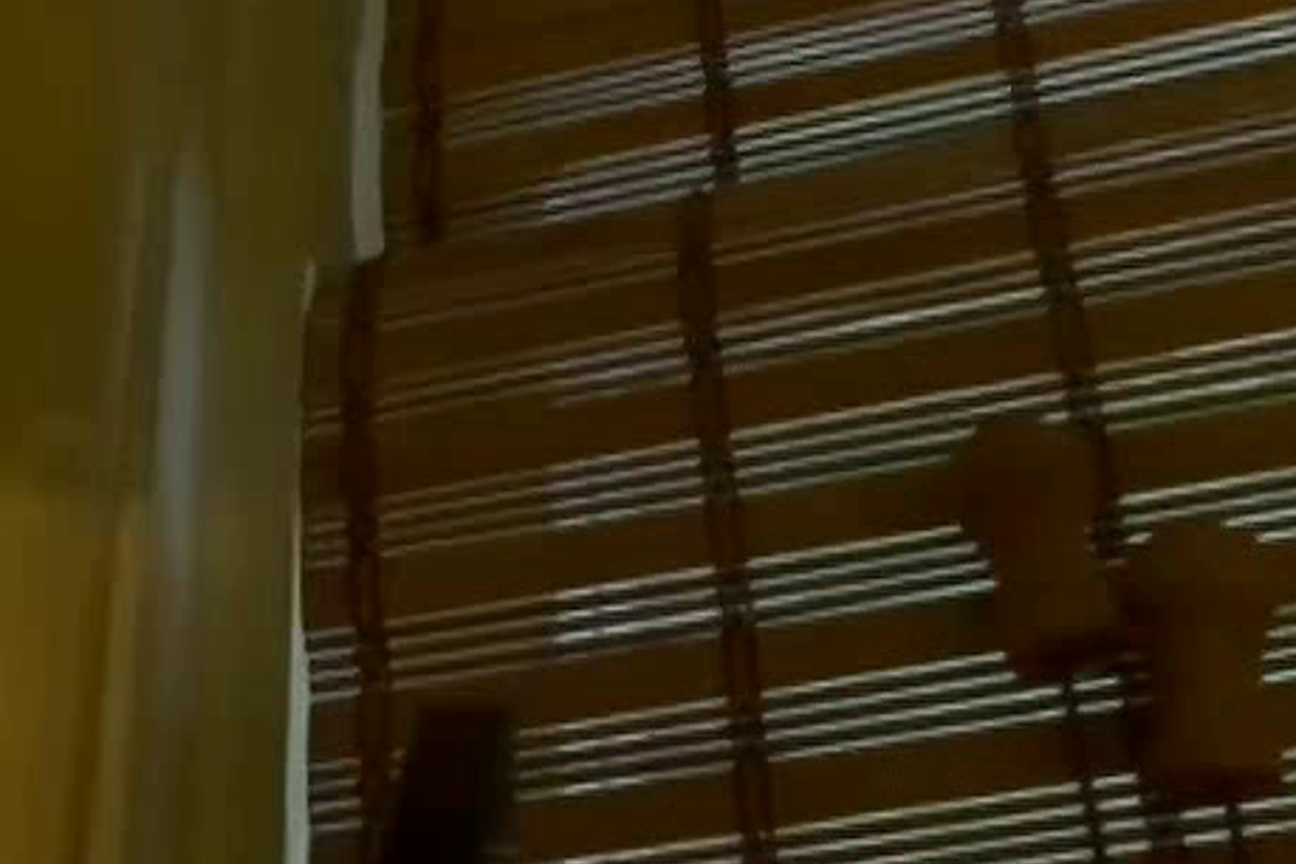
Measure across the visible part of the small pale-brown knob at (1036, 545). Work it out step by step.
Physical size ≈ 3.7 cm
Edges: (1012, 419), (1062, 677)
Size in pixels = √((1062 - 1012)² + (677 - 419)²) = 263 px
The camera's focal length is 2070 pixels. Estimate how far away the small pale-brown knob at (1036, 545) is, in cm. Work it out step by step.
Depth = focal length · physical size / size in pixels = 2070 · 3.7 / 263 = 29.1 cm
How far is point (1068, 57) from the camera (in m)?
0.36
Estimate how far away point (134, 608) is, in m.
0.28
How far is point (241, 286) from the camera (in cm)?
32.3
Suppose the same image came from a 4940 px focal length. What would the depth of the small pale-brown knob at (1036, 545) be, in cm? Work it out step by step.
Depth = focal length · physical size / size in pixels = 4940 · 3.7 / 263 = 69.5 cm
